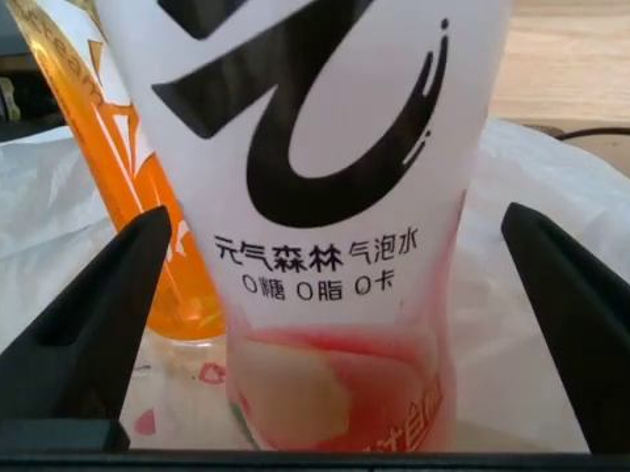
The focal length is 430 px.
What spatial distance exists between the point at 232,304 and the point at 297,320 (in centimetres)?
1.4

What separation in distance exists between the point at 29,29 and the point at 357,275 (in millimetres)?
119

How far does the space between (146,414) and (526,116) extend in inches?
15.45

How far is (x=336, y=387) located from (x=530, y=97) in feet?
1.277

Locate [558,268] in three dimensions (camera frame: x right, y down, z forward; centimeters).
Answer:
(5.5, 0.7, 9.7)

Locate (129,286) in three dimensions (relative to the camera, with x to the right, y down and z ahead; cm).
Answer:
(-4.0, 1.1, 9.1)

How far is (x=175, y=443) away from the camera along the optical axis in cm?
15.1

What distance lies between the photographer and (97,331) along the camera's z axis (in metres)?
0.076

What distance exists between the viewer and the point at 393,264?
2.65 inches

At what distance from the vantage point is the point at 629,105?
36.2cm

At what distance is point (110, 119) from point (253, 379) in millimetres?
91

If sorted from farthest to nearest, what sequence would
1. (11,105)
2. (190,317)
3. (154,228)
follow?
(11,105) → (190,317) → (154,228)

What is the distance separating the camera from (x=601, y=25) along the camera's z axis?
337 mm

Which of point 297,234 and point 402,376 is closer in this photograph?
point 297,234

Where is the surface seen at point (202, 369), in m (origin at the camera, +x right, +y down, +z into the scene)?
(-0.046, 0.055, 0.176)

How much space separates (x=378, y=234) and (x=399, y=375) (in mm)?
35

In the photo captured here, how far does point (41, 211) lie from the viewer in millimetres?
196

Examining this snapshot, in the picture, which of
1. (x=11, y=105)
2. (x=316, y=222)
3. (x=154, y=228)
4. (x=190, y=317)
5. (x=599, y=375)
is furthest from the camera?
(x=11, y=105)

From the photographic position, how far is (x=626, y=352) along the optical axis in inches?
2.97

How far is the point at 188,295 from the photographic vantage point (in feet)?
0.535

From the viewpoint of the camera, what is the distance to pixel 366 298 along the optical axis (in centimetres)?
7.0

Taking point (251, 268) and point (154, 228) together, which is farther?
point (154, 228)

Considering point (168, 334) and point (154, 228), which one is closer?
point (154, 228)
